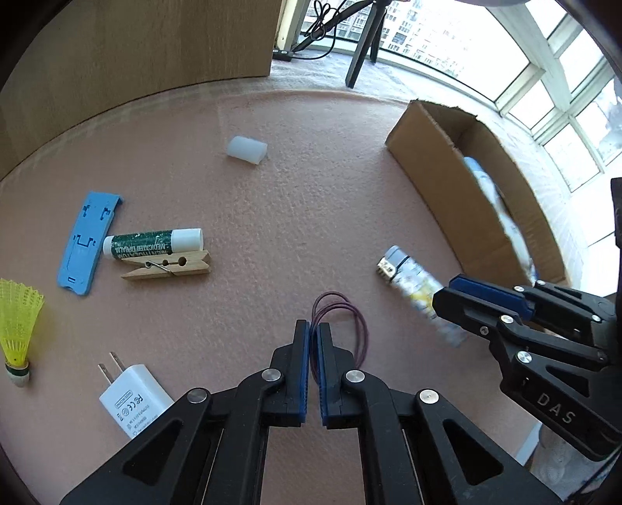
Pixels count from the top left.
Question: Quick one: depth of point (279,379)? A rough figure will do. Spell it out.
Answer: three inches

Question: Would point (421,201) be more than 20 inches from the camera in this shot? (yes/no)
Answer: no

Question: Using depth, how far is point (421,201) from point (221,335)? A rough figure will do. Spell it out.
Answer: eight inches

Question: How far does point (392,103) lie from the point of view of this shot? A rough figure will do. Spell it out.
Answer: eleven inches

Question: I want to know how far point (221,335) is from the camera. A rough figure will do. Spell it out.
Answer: five inches

